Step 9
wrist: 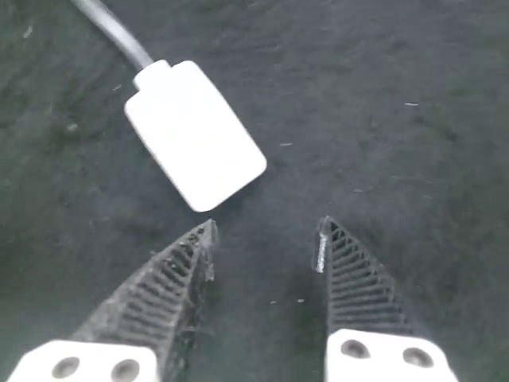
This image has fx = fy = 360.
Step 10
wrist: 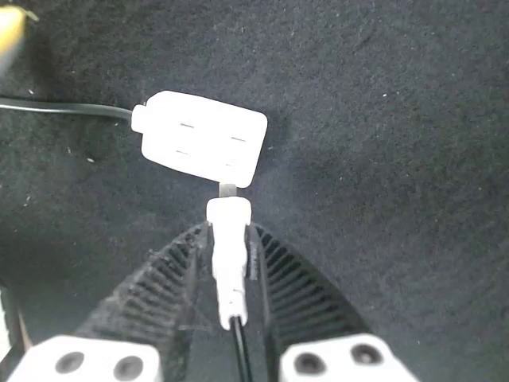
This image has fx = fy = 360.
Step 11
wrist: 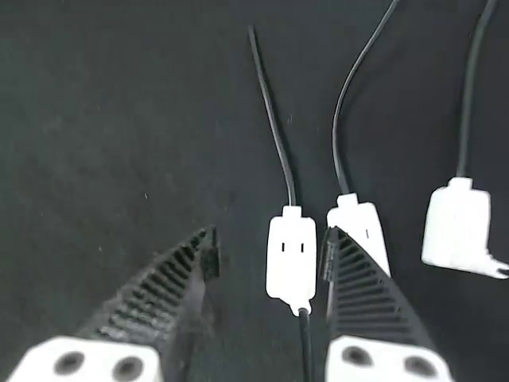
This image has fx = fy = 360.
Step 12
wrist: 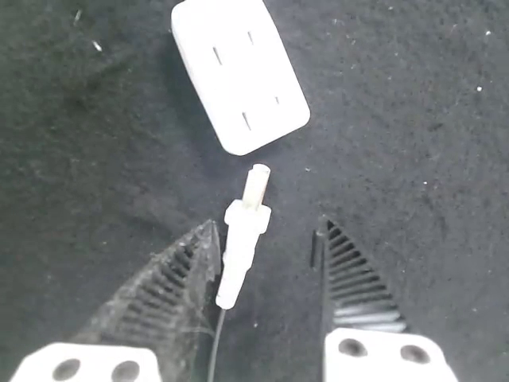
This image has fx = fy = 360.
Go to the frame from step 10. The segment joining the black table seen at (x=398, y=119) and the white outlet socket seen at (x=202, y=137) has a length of 3.3 inches.
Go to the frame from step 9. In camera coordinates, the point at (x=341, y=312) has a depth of 3.5 inches.
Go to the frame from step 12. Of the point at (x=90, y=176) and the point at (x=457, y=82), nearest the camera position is the point at (x=90, y=176).
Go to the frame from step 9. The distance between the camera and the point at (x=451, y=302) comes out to 6.0 inches.
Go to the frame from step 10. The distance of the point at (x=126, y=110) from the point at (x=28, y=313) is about 5.6 inches.
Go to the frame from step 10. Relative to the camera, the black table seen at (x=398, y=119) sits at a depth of 6.2 inches.
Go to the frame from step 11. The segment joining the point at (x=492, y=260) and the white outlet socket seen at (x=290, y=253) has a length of 4.8 inches.
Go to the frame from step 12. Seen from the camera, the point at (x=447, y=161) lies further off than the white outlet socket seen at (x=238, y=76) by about 1.7 inches.
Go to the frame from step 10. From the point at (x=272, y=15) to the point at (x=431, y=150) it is 3.6 inches.
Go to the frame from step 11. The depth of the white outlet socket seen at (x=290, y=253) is 8.4 inches.
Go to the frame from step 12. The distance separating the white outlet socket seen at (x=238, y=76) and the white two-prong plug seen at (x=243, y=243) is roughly 2.1 inches.
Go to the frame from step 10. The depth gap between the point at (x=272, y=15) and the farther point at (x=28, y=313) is 2.7 inches.
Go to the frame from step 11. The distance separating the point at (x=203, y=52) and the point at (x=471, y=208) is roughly 7.8 inches.
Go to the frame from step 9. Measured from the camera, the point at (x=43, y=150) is 5.6 inches away.
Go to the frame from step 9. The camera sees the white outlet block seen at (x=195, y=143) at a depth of 5.1 inches.
